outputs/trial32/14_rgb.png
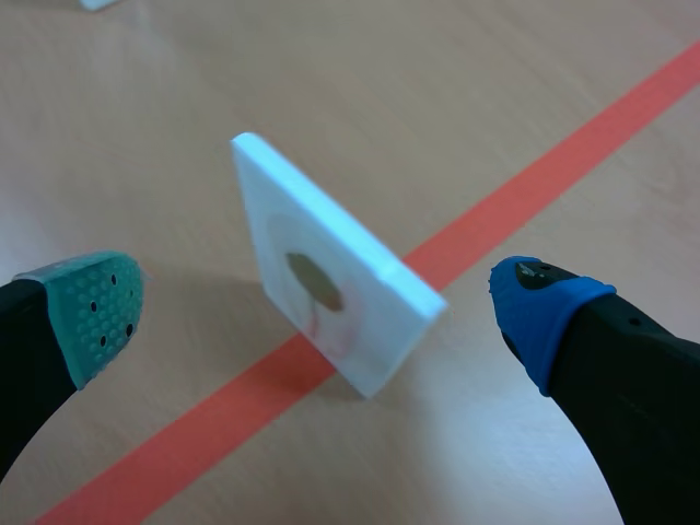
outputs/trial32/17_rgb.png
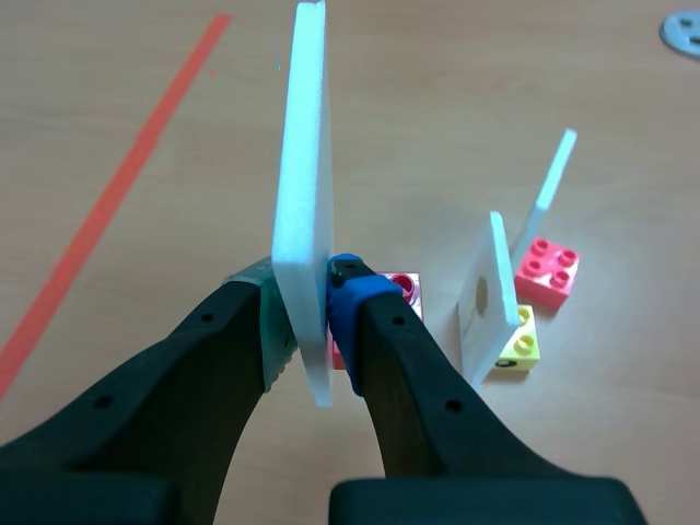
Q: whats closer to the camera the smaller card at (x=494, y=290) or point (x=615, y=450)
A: The smaller card at (x=494, y=290)
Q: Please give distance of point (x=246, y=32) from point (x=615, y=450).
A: 19.0 in
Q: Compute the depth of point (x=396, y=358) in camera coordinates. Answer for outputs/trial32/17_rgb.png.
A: 3.0 in
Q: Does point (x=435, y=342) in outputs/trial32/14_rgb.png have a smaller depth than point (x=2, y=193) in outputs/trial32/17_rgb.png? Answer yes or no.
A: Yes
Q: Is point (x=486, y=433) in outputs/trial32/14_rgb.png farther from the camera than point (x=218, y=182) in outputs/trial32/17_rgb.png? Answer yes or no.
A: No
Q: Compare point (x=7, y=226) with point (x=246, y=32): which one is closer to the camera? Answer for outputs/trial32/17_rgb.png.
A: Point (x=7, y=226)
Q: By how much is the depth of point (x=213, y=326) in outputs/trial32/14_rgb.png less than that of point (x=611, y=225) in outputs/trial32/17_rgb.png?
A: 5.3 in
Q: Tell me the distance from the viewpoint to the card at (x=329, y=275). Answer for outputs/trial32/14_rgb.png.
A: 3.9 in
